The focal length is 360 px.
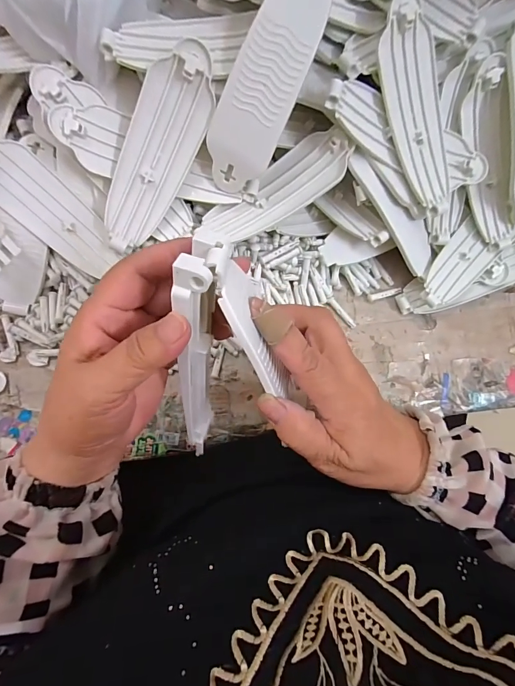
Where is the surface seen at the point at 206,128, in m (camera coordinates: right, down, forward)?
(-0.039, -0.169, 0.293)

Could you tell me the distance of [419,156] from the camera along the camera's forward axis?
313 mm

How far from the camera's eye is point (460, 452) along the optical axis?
9.43 inches

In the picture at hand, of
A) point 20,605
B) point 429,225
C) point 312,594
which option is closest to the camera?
point 312,594

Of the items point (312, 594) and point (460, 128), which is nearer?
point (312, 594)

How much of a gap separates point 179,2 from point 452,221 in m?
0.319

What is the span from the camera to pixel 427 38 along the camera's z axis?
0.968ft

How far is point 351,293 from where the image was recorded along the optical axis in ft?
1.240

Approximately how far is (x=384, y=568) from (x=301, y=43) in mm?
337

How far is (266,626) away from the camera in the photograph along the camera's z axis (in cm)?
16.3

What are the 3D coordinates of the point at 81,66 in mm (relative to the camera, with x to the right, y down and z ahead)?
(-143, -226, 309)

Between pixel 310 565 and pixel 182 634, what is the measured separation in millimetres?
70

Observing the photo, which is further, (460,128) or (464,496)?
(460,128)

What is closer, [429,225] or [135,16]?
[135,16]

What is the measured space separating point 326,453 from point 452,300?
0.246m

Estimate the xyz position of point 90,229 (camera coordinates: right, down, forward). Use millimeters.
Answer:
(-148, -100, 330)

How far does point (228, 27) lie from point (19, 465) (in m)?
0.340

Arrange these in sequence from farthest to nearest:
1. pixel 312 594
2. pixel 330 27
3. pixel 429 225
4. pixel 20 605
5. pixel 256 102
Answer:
pixel 429 225
pixel 330 27
pixel 256 102
pixel 20 605
pixel 312 594

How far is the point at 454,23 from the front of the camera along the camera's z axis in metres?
0.297

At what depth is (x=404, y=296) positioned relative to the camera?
0.371 m

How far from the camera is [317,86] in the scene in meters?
0.312

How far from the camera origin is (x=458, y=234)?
35.9cm

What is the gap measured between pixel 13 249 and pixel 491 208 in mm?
446
